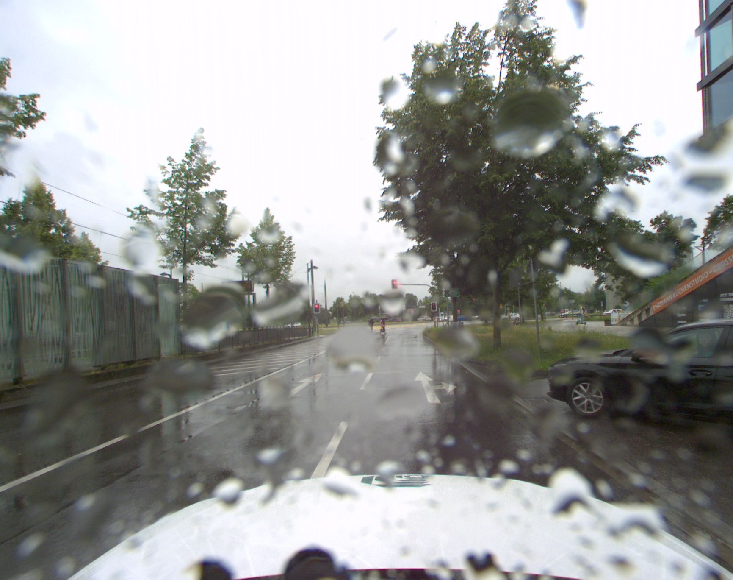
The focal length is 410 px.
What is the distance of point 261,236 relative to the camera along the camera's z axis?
84.6 ft

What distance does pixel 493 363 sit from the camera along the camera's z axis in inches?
491

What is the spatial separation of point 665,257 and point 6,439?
258 ft

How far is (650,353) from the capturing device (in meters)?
5.19

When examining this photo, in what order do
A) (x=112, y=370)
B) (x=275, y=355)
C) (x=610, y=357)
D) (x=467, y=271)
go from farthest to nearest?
(x=467, y=271)
(x=275, y=355)
(x=112, y=370)
(x=610, y=357)

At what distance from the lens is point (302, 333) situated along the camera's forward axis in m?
32.8

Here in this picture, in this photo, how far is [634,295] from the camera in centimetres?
6372

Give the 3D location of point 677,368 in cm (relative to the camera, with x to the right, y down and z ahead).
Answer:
(393, 97, 491)

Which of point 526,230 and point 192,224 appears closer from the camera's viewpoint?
point 526,230

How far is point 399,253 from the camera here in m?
25.9

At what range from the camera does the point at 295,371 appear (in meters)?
40.0

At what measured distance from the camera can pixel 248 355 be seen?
18.6m

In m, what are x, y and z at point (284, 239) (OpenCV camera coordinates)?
(-4.89, -2.93, 25.38)

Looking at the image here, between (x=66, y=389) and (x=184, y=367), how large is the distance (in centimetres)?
423

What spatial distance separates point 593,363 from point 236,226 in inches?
556

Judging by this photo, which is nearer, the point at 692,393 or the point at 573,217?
the point at 692,393

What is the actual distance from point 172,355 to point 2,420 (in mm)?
6868

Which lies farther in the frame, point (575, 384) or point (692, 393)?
point (575, 384)

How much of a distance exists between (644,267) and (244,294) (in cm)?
6320

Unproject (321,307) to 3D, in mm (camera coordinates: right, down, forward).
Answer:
(-4322, 1716, 40206)

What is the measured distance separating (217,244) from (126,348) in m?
6.09

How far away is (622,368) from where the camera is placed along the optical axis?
17.6 feet

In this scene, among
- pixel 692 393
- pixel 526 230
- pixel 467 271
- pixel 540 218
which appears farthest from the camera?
pixel 467 271
